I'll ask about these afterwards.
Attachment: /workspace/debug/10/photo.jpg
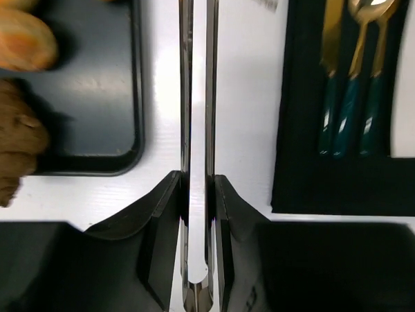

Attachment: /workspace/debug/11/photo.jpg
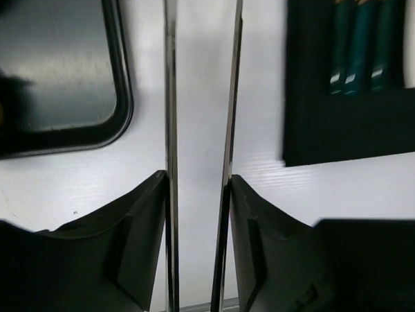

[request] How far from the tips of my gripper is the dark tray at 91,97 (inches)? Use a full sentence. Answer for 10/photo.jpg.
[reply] The separation between the fingertips and the dark tray at 91,97 measures 7.3 inches.
